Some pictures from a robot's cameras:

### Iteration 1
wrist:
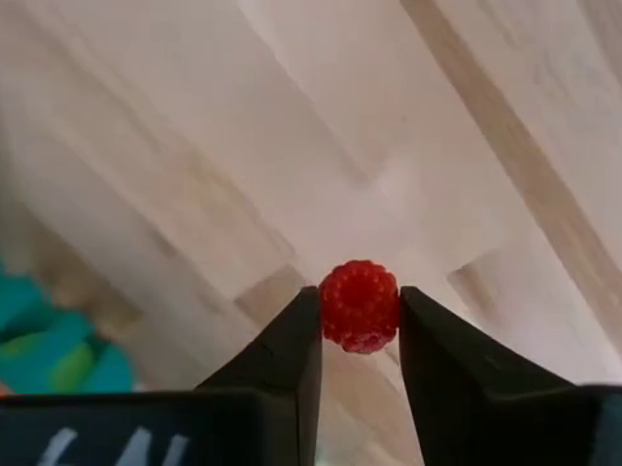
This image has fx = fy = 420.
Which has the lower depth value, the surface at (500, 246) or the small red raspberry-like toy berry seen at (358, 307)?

the small red raspberry-like toy berry seen at (358, 307)

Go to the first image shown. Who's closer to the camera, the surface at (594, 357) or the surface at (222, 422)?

the surface at (222, 422)


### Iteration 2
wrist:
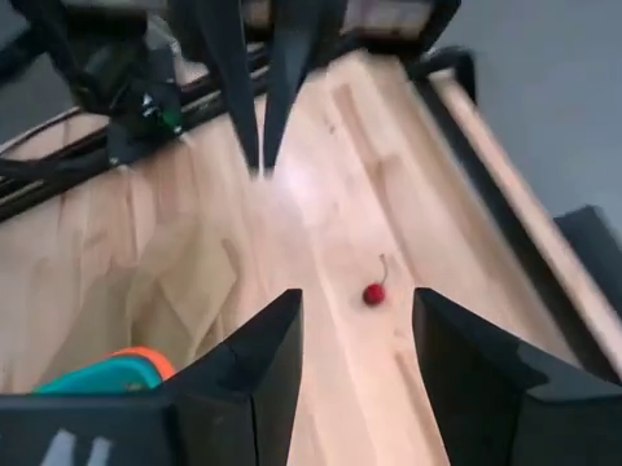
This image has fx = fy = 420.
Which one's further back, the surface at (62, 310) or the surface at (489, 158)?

the surface at (62, 310)

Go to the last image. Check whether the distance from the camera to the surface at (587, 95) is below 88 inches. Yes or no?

yes


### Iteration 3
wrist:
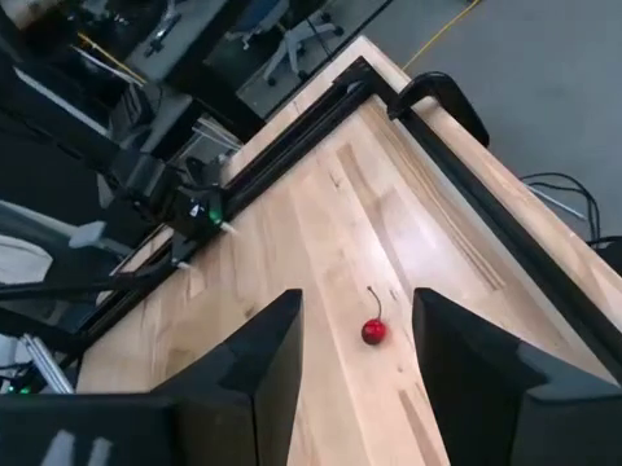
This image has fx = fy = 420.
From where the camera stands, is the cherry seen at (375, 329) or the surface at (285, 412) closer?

the surface at (285, 412)

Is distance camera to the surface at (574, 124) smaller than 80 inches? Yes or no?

yes

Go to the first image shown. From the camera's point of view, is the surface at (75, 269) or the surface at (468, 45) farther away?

the surface at (75, 269)

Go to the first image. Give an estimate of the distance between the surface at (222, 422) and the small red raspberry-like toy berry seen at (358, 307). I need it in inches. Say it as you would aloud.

three inches

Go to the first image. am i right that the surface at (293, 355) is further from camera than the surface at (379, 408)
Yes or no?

no

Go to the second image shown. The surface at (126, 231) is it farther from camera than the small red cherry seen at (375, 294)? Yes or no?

yes

